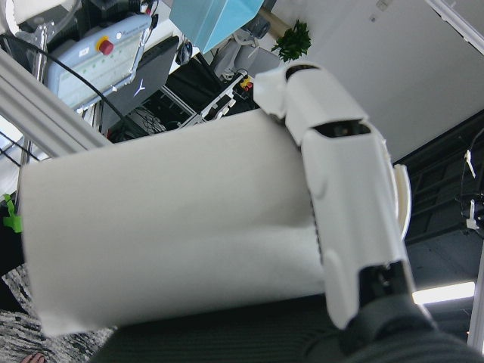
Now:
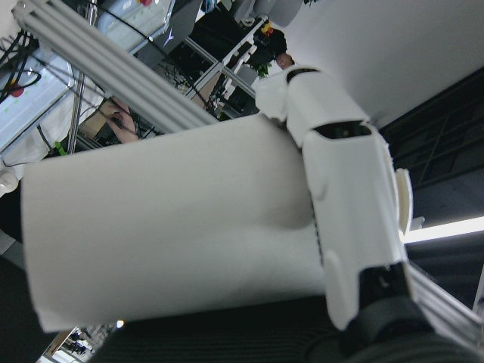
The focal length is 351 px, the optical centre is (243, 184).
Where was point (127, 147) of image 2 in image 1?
moved
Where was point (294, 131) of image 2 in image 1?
moved
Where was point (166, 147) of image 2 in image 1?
moved
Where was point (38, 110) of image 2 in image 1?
out of view
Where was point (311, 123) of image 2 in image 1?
moved
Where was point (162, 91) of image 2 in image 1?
hidden
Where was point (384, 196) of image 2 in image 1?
moved
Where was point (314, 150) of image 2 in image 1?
moved
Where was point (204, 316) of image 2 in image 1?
moved
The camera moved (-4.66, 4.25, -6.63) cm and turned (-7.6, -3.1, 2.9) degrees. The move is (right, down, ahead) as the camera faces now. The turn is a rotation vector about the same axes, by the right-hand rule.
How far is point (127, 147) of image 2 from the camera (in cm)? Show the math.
Same point in image 1: it moved, so can't triangulate
Estimated depth ≈ 11.6 cm
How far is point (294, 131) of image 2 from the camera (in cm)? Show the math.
Same point in image 1: it moved, so can't triangulate
Estimated depth ≈ 10.3 cm
